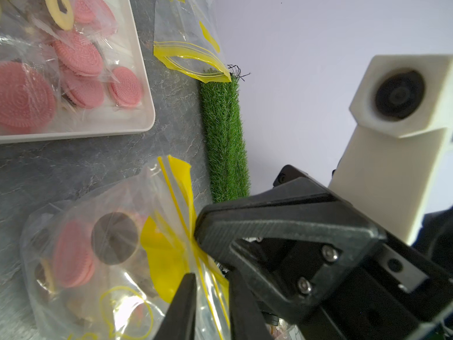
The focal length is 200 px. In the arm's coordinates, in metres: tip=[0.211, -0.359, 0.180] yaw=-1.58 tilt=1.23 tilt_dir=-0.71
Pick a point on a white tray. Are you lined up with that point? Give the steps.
White tray: pixel (111, 124)
Where the gripper would land, going straight down: (54, 268)
Offset right in the image ~ 0.026 m
Offset up in the image ~ 0.140 m
Image right, in the arm's axes = (cos(yaw), sin(yaw)) = (cos(-1.58), sin(-1.58)) = (-0.009, -1.000)
Image up, in the arm's axes = (-sin(yaw), cos(yaw)) = (1.000, -0.009)
Move = offset right * image right + offset up * image up = 0.026 * (-0.009, -1.000) + 0.140 * (1.000, -0.009) = (0.140, -0.027) m
Target = tip + move = (0.211, -0.359) + (0.140, -0.027) = (0.351, -0.386) m
Distance to move = sqrt(0.140**2 + (-0.027)**2) = 0.143 m
Lined up (within 0.02 m)? 0.143 >= 0.02, so no
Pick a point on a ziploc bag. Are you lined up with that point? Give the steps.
Ziploc bag: pixel (187, 49)
Where the gripper would land, going straight down: (54, 268)
Offset right in the image ~ 0.106 m
Offset up in the image ~ 0.308 m
Image right, in the arm's axes = (cos(yaw), sin(yaw)) = (cos(-1.58), sin(-1.58)) = (-0.009, -1.000)
Image up, in the arm's axes = (-sin(yaw), cos(yaw)) = (1.000, -0.009)
Move = offset right * image right + offset up * image up = 0.106 * (-0.009, -1.000) + 0.308 * (1.000, -0.009) = (0.307, -0.109) m
Target = tip + move = (0.211, -0.359) + (0.307, -0.109) = (0.518, -0.468) m
Distance to move = sqrt(0.307**2 + (-0.109)**2) = 0.326 m
Lined up (within 0.02 m)? 0.326 >= 0.02, so no
